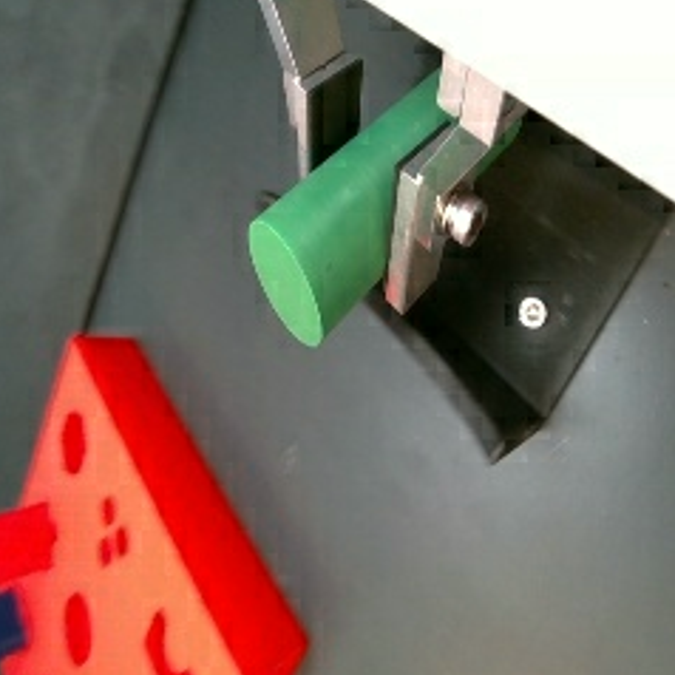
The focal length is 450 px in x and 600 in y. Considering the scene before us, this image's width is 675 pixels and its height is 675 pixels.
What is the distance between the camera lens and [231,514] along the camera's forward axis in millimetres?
291

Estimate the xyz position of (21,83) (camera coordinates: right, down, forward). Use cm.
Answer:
(-23.9, -14.4, 33.1)

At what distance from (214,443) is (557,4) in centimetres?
28.7

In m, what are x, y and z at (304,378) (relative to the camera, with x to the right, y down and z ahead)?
(-0.019, 0.018, 0.264)

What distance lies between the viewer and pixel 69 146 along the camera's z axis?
1.145 feet

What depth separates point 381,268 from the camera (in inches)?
5.62

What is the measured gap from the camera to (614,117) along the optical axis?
0.062 meters

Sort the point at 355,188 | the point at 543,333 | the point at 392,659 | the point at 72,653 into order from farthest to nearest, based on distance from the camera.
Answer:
the point at 72,653, the point at 392,659, the point at 543,333, the point at 355,188

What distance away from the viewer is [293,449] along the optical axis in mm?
268

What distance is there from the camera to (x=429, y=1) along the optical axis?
0.249 ft

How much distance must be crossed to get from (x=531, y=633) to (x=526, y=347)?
93 millimetres

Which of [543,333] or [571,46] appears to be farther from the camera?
[543,333]

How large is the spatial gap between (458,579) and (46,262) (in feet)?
1.226

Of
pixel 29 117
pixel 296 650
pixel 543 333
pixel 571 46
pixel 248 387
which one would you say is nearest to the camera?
pixel 571 46

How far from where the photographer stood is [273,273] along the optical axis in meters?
0.139

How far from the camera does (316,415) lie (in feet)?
0.849

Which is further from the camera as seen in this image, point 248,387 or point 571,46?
point 248,387

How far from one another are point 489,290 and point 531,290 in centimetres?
1.8

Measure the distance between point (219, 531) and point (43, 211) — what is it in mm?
255

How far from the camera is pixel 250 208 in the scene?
0.293m

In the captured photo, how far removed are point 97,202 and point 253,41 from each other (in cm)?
17.3

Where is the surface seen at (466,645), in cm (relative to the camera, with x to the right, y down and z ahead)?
(6.0, 10.8, 20.7)

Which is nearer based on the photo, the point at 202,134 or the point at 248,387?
the point at 248,387
